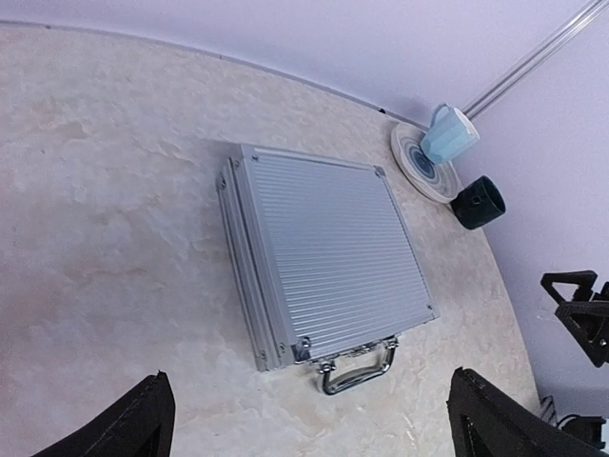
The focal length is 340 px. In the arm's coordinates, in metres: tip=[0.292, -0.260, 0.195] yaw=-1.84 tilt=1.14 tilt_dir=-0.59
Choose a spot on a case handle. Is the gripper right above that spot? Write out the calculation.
Case handle: at (358, 376)
Going straight down, the gripper lands at: (175, 407)
Offset right in the picture ≈ 0.180 m
Offset up in the picture ≈ 0.040 m
Picture right, in the arm's axes = (cos(yaw), sin(yaw)) = (cos(-1.84), sin(-1.84)) = (-0.266, -0.964)
Picture up, in the arm's axes = (-sin(yaw), cos(yaw)) = (0.964, -0.266)
Move = offset right × picture right + offset up × picture up = 0.180 × (-0.266, -0.964) + 0.040 × (0.964, -0.266) = (-0.009, -0.184) m
Goal = tip + move = (0.292, -0.260) + (-0.009, -0.184) = (0.283, -0.444) m
Length of the move = √((-0.009)² + (-0.184)²) = 0.184 m
Lined up (within 0.02 m)? 0.184 ≥ 0.02, so no
